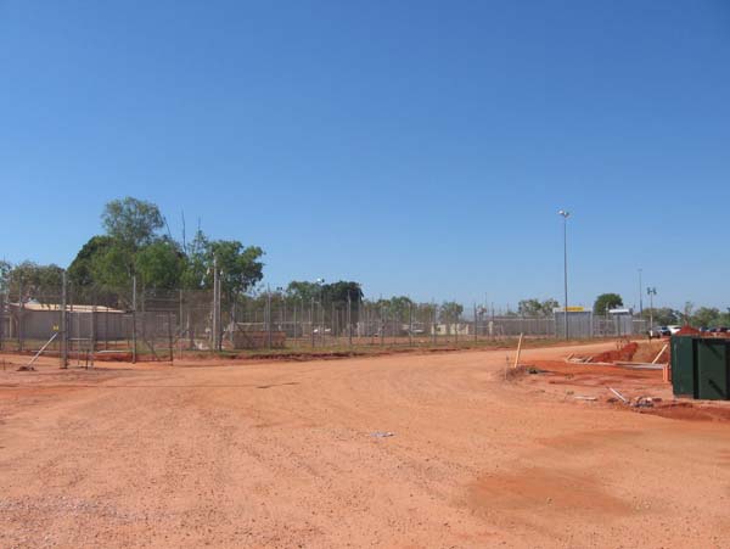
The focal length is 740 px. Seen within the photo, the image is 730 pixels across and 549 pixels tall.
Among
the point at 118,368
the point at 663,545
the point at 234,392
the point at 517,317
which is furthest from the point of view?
the point at 517,317

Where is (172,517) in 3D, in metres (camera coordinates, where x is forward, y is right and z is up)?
(6.86, -1.79, -2.25)

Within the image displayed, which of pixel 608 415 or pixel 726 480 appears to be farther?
pixel 608 415

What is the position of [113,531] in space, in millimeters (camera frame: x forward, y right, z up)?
(6445, -2185, -2232)

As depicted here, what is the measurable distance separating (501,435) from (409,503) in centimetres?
473

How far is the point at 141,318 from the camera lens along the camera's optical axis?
31.4m

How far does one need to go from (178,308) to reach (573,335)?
43811 millimetres

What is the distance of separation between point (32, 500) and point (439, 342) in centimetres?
4339

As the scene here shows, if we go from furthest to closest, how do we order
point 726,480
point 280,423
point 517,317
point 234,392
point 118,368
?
1. point 517,317
2. point 118,368
3. point 234,392
4. point 280,423
5. point 726,480

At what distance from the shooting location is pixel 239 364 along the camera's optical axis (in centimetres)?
2944

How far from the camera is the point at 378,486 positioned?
817 centimetres

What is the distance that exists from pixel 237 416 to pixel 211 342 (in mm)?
21026

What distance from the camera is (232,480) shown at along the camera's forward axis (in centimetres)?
845

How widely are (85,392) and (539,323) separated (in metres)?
53.2

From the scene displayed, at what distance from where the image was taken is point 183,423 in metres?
13.0

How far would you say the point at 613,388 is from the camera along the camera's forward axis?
17.7 m

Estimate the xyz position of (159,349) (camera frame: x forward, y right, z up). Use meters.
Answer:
(34.31, -9.49, -3.49)

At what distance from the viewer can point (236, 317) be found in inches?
1499

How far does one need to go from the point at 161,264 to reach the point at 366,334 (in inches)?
1161

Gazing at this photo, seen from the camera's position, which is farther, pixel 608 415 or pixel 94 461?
pixel 608 415

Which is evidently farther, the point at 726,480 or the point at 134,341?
the point at 134,341

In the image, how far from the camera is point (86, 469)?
8.98 meters

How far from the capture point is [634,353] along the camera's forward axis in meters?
33.3
